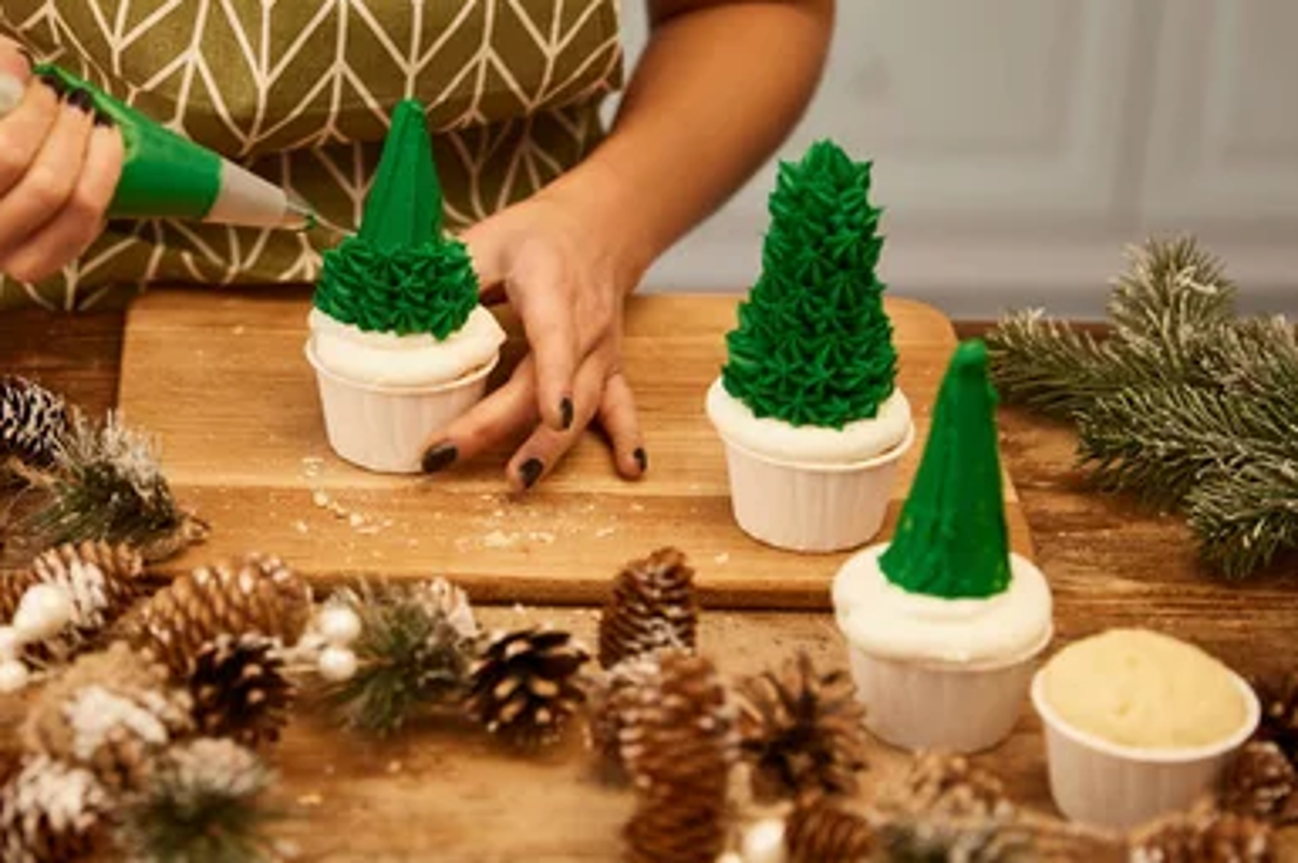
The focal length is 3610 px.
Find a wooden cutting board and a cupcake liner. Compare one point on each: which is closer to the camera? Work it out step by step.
Wooden cutting board: at (470, 514), depth ≈ 131.1 cm
Cupcake liner: at (1131, 766), depth ≈ 111.2 cm
Depths: 111.2 < 131.1
Closer: cupcake liner
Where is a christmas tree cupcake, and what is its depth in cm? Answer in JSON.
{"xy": [814, 369], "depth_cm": 126.3}
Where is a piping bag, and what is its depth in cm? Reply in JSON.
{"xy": [146, 150], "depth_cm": 129.4}
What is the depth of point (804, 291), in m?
1.256
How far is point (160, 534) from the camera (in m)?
1.281
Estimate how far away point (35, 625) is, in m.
1.198
